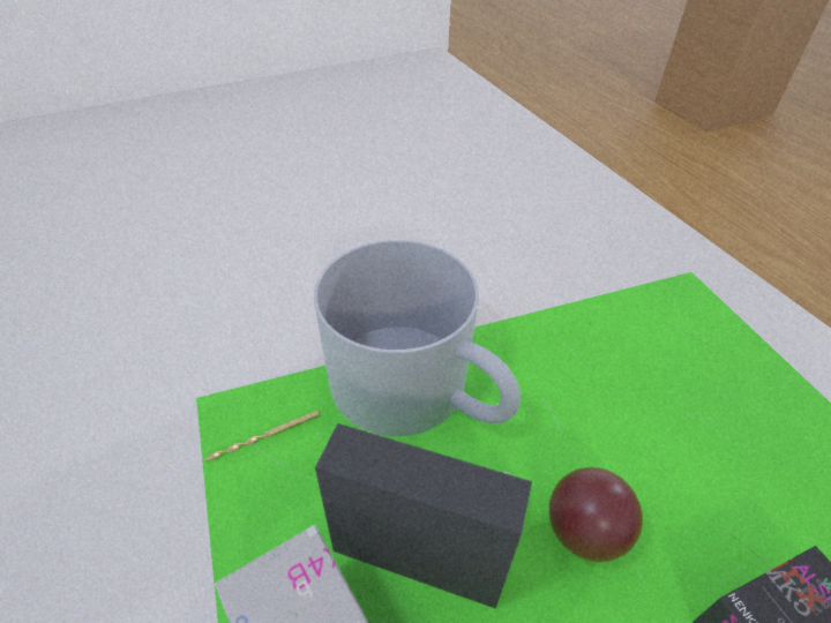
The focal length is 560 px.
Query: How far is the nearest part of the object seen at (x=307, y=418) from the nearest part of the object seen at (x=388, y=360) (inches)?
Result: 0.4
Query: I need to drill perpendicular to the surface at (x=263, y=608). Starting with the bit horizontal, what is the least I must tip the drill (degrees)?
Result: 90
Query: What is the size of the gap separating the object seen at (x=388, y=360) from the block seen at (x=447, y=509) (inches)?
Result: 1.8
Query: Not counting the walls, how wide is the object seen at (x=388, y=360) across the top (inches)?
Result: 3.3
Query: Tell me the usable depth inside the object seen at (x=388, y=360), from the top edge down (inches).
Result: 2.8
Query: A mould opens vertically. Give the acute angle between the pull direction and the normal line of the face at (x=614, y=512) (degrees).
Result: 25
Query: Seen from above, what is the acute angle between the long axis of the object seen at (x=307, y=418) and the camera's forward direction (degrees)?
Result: 61
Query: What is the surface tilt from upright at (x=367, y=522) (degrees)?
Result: 0
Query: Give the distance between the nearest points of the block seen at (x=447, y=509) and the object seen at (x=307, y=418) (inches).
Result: 2.4
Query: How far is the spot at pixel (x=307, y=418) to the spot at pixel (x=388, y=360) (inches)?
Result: 3.2
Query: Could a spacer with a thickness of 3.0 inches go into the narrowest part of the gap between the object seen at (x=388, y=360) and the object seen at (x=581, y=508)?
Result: no
